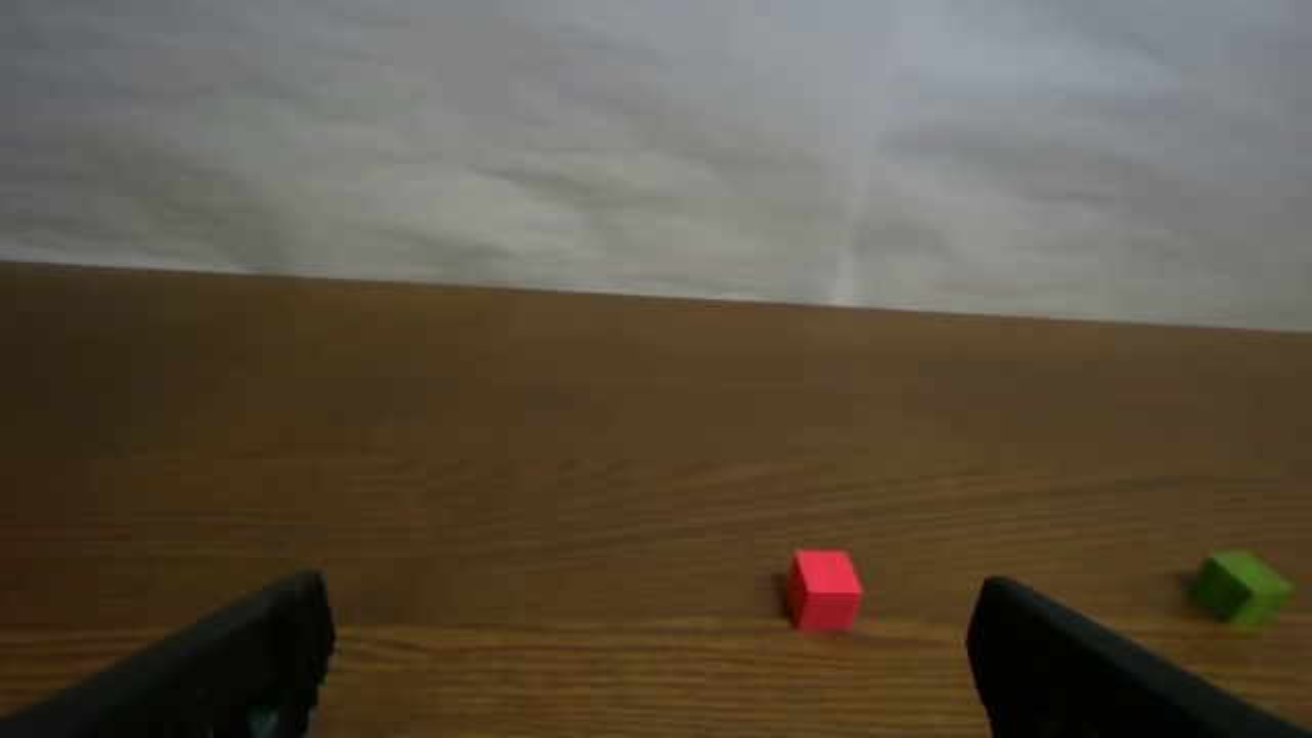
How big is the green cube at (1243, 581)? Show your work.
Real size ≈ 3.9 cm
Endpoints: (1215, 619), (1260, 560)
Apparent size = √((1260 − 1215)² + (619 − 560)²) = 74 px
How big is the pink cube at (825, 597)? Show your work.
Real size ≈ 3.7 cm
Endpoints: (825, 550), (825, 630)
Apparent size = 630 − 550 = 80 px
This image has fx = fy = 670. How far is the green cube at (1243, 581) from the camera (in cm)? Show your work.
Distance from the camera = focal length × real size / apparent size = 670 × 3.9 / 74 = 35.3 cm
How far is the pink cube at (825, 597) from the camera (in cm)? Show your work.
Distance from the camera = focal length × real size / apparent size = 670 × 3.7 / 80 = 31.0 cm
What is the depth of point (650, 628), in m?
0.31
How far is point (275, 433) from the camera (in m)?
0.41
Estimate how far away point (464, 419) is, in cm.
44.3
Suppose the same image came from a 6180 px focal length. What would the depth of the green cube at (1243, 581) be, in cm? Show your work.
Distance from the camera = focal length × real size / apparent size = 6180 × 3.9 / 74 = 325.7 cm
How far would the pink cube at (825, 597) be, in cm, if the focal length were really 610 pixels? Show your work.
Distance from the camera = focal length × real size / apparent size = 610 × 3.7 / 80 = 28.2 cm
